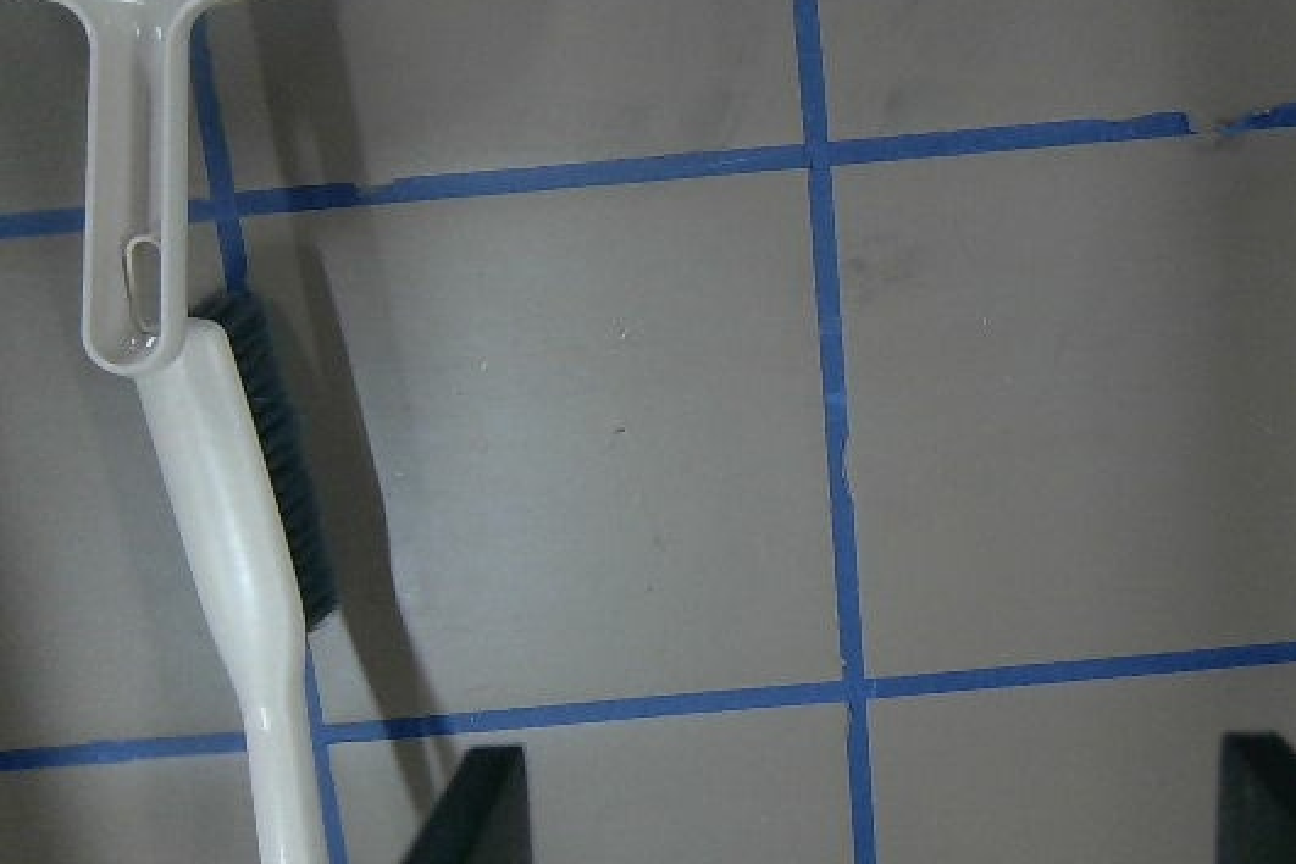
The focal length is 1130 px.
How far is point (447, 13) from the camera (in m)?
0.456
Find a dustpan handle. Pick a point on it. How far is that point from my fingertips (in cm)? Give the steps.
Where the fingertips would meet: at (870, 767), depth ≈ 16.0 cm
Dustpan handle: at (137, 106), depth ≈ 40.0 cm
Ahead = object depth - fingertip depth = 40.0 - 16.0 = 24.0 cm
Right of the fingertips ≈ -24.1 cm
Down from the fingertips ≈ -14.8 cm
Total distance = √(ahead² + right² + down²) = √(24.0² + (-24.1)² + (-14.8)²) = 37.1 cm
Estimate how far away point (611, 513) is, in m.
0.497
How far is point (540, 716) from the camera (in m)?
0.515
